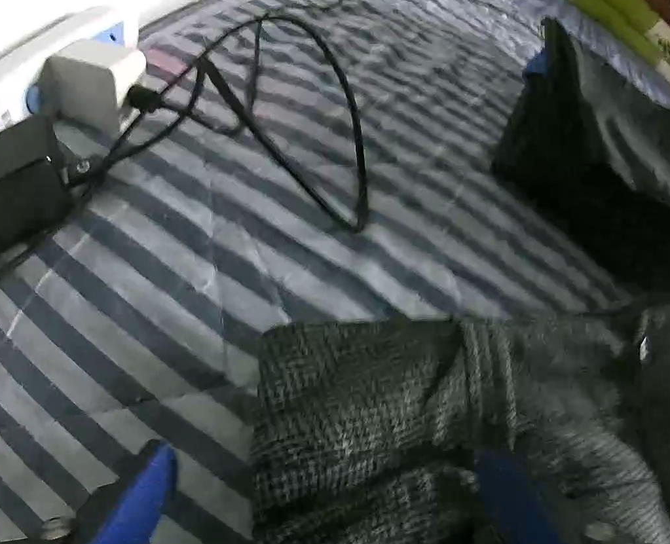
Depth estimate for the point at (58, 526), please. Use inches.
Approx. 2.2 inches.

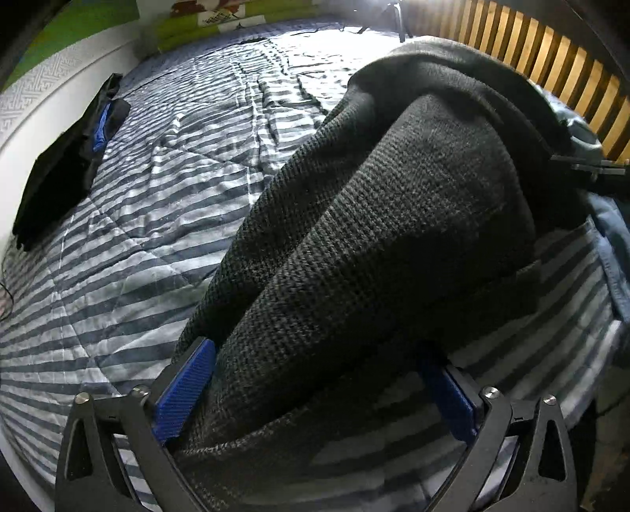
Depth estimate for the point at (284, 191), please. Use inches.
Approx. 4.5 inches.

